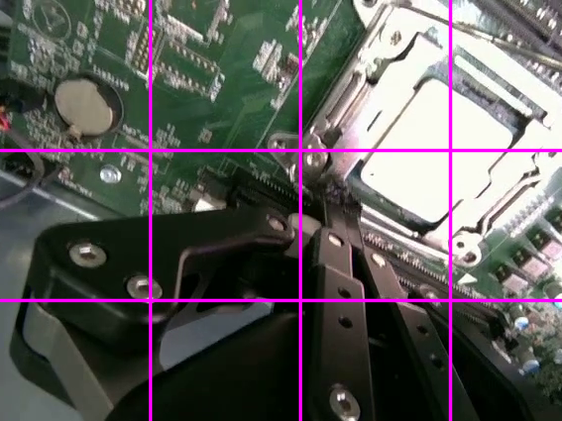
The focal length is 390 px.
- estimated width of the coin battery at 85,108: 2.2 cm
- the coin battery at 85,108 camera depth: 13.6 cm
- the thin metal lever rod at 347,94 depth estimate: 12.9 cm
